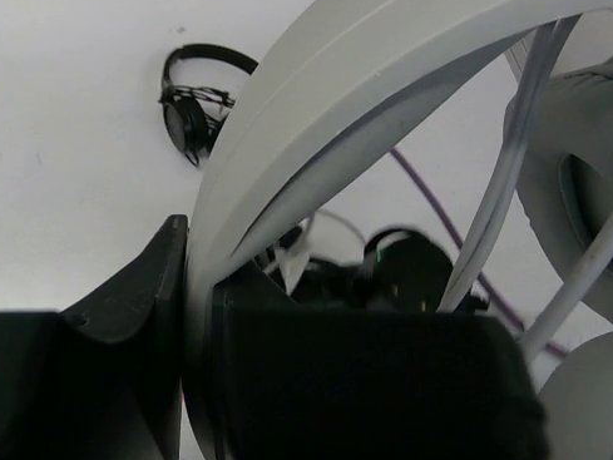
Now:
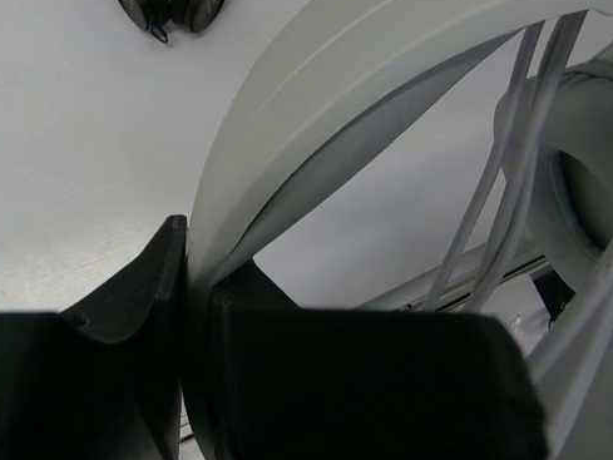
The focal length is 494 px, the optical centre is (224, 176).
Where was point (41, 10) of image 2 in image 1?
[96, 112]
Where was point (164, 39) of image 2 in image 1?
[196, 163]
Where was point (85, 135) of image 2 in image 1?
[106, 229]
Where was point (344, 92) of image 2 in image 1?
moved
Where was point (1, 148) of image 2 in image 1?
[28, 222]
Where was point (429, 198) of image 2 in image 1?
hidden
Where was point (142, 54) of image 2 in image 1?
[173, 170]
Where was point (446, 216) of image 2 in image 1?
hidden
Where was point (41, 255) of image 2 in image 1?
hidden
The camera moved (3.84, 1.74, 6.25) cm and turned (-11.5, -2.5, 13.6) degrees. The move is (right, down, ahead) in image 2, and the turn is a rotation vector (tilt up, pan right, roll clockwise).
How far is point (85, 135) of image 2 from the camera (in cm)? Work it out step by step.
Match in image 1: (106, 229)
Lens distortion: small
With the camera's turn undone = (106, 229) rotated by (11.5, 2.5, -13.6) degrees = (133, 154)
Disparity in x = 133 − 85 = 48 px
Pixels from centre = 133 − 224 = -91 px
Depth = (focal length × move right − pixels from centre × move ahead) / disparity = (494 × 3.84 − (-91) × 6.25) / 48 = (1896.96 − (-568.75)) / 48 = 2465.71 / 48 = 51.4 cm
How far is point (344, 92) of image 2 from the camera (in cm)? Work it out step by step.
Match in image 1: it moved, so can't triangulate
Depth by eye ≈ 8.5 cm
